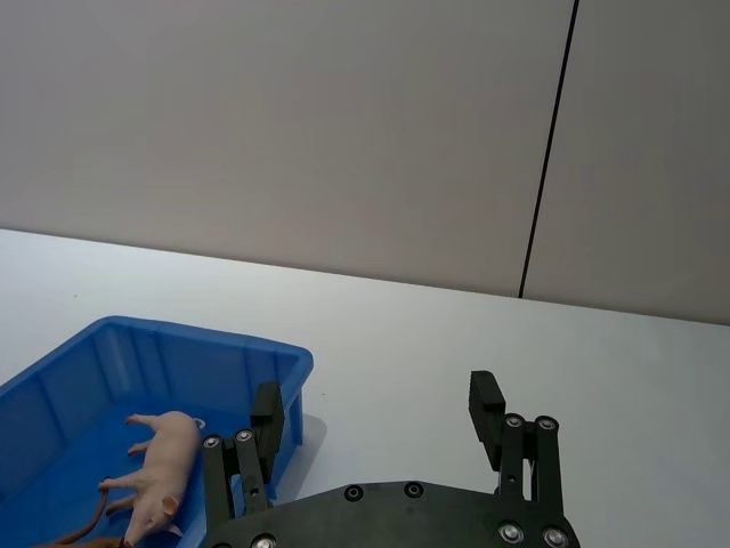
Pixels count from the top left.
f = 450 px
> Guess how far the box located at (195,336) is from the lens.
Approx. 33 cm.
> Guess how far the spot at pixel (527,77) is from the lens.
Approx. 44 cm.
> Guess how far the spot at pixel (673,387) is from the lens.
Approx. 39 cm.
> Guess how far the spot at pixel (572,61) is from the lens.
Approx. 42 cm.
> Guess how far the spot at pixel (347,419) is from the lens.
Approx. 36 cm.
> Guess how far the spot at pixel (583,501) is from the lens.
Approx. 29 cm.
